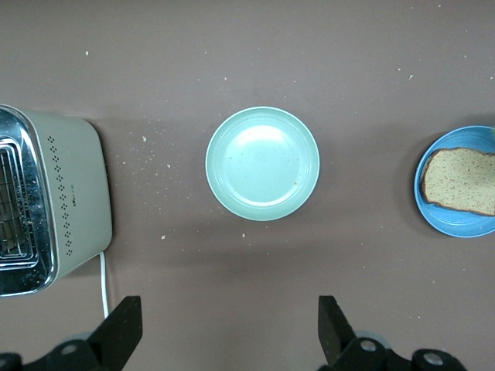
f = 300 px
Which direction, right or left, would a robot push the bread to get it to the toaster? Return JSON.
Answer: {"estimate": "left"}
To bring the bread to the blue plate at (261,154), should the robot move it toward the left or the right side of the image? Return JSON.
Answer: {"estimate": "left"}
Relative to the blue plate at (261,154), is the toaster up or down in the image? Return JSON.
Answer: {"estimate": "down"}
Quick one: the blue plate at (261,154) narrower than 40 cm? Return JSON.
Answer: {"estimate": true}
